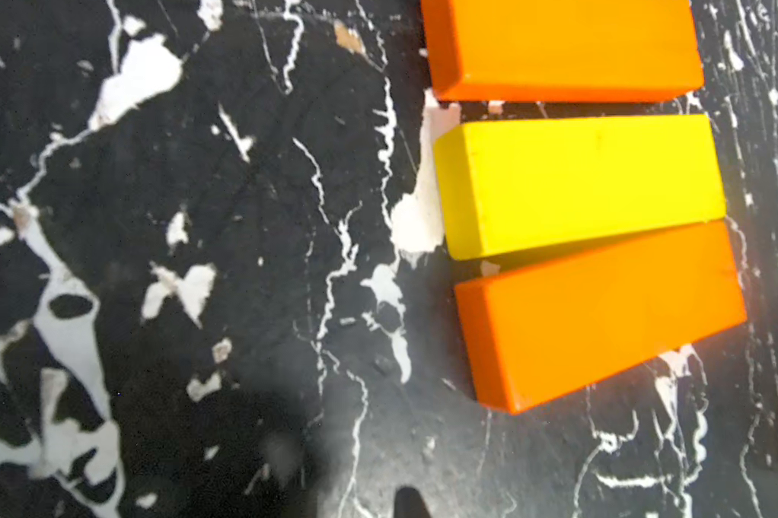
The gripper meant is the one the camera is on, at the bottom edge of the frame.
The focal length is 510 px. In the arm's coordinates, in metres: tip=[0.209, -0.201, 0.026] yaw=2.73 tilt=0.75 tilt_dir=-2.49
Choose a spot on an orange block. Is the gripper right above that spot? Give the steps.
Orange block: pixel (574, 319)
Going straight down, the gripper lands at: (326, 489)
Gap right in the image ~ 0.056 m
Gap up in the image ~ 0.033 m
Image right, in the arm's axes = (cos(yaw), sin(yaw)) = (cos(2.73), sin(2.73)) = (-0.916, 0.400)
Image up, in the arm's axes = (-sin(yaw), cos(yaw)) = (-0.400, -0.916)
Move = gap right * image right + gap up * image up = 0.056 * (-0.916, 0.400) + 0.033 * (-0.400, -0.916) = (-0.064, -0.008) m
New position = tip + move = (0.209, -0.201) + (-0.064, -0.008) = (0.145, -0.209) m
Distance to move = sqrt((-0.064)**2 + (-0.008)**2) = 0.064 m
Lined up (within 0.02 m)? 0.064 >= 0.02, so no
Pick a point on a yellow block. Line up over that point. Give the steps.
Yellow block: pixel (538, 182)
Going straight down, the gripper lands at: (326, 489)
Gap right in the image ~ 0.046 m
Gap up in the image ~ 0.064 m
Image right, in the arm's axes = (cos(yaw), sin(yaw)) = (cos(2.73), sin(2.73)) = (-0.916, 0.400)
Image up, in the arm's axes = (-sin(yaw), cos(yaw)) = (-0.400, -0.916)
Move = gap right * image right + gap up * image up = 0.046 * (-0.916, 0.400) + 0.064 * (-0.400, -0.916) = (-0.068, -0.040) m
New position = tip + move = (0.209, -0.201) + (-0.068, -0.040) = (0.141, -0.241) m
Distance to move = sqrt((-0.068)**2 + (-0.040)**2) = 0.079 m
Lined up to begin with (within 0.02 m)? 0.079 >= 0.02, so no
